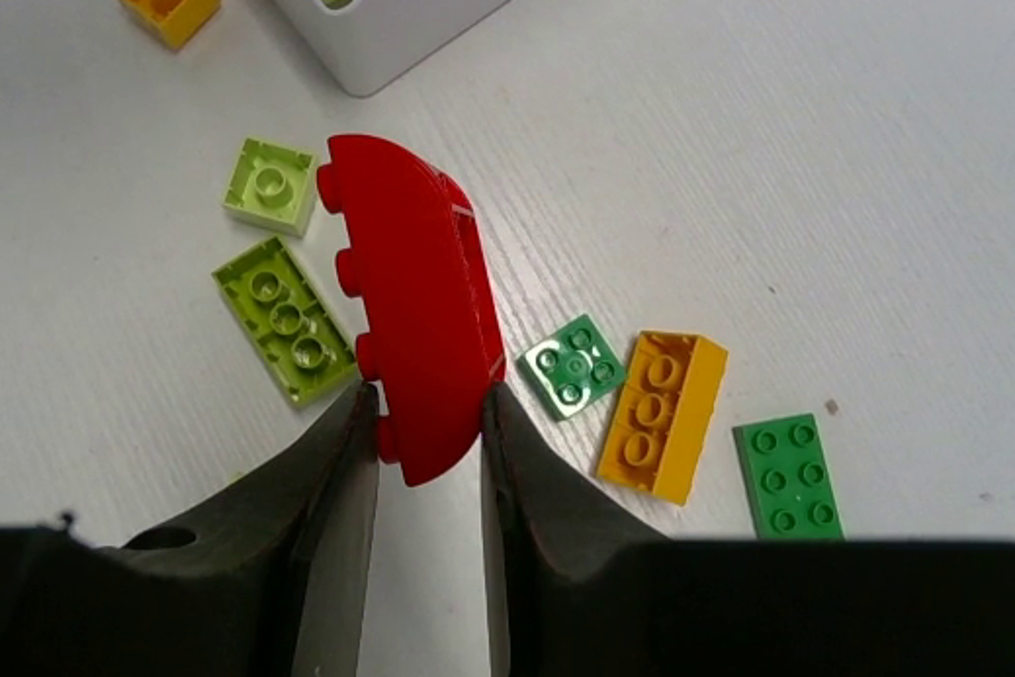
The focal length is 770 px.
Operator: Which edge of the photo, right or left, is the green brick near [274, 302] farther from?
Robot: right
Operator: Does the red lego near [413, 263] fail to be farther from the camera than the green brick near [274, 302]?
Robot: yes
